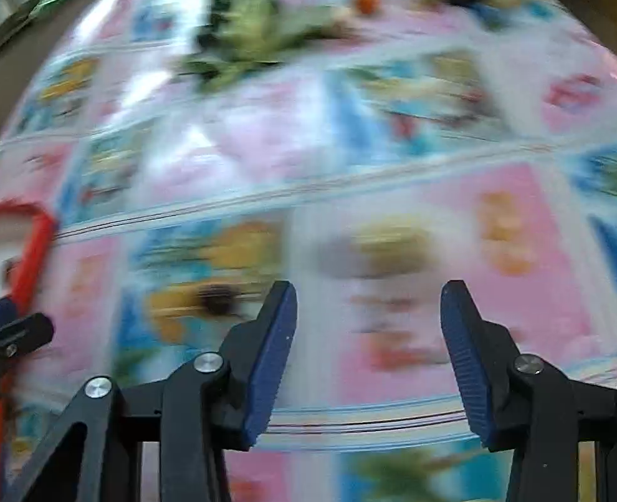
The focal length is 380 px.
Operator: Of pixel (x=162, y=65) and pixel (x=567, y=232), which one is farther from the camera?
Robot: pixel (x=162, y=65)
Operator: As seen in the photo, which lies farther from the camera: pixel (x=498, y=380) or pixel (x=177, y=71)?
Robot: pixel (x=177, y=71)
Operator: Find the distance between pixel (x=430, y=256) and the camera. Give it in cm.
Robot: 20 cm
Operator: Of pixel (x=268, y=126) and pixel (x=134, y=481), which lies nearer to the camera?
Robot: pixel (x=134, y=481)
